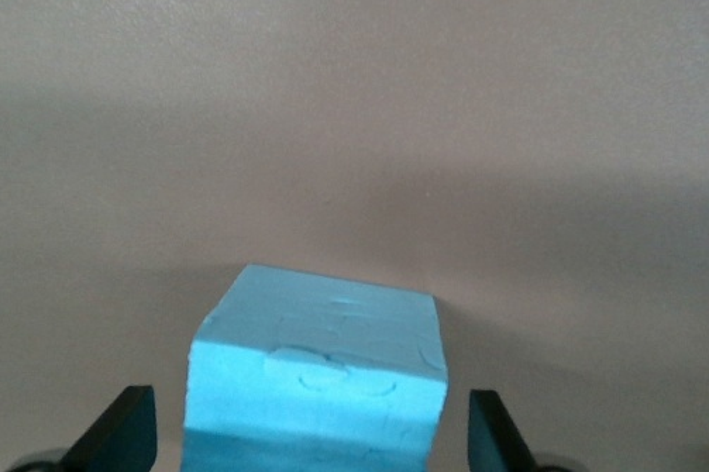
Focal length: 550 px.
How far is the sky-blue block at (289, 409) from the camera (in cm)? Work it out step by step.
True size ≈ 5.7 cm
Endpoints: (187, 399), (436, 424)
Size in the image = √((436 − 187)² + (424 − 399)²) = 250 px
Depth = focal length × true size ÷ size in the image = 550 × 5.7 ÷ 250 = 12.5 cm
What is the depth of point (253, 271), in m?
0.175
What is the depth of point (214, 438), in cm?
12.6
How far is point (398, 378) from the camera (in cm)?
12.3
